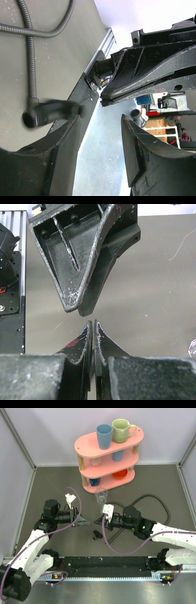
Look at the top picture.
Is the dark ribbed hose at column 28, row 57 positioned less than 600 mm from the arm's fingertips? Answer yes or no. Yes.
